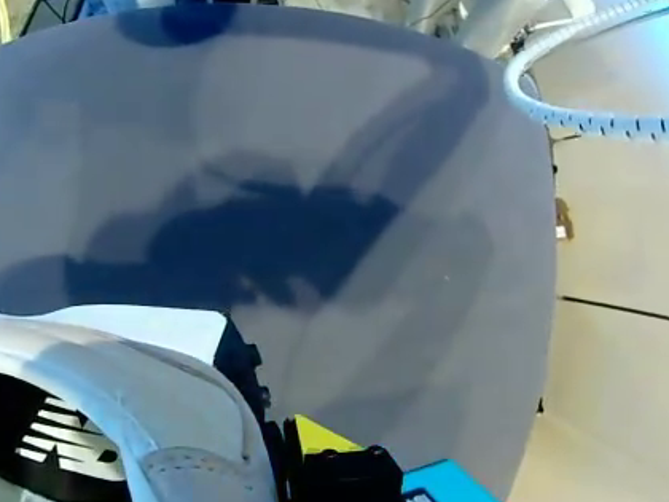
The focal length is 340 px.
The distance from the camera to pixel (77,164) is 0.273 m.
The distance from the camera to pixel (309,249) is 0.361 m.
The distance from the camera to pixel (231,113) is 0.332 m.
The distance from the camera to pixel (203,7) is 0.318 m.
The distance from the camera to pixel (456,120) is 0.437 m.
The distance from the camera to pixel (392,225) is 0.396 m.
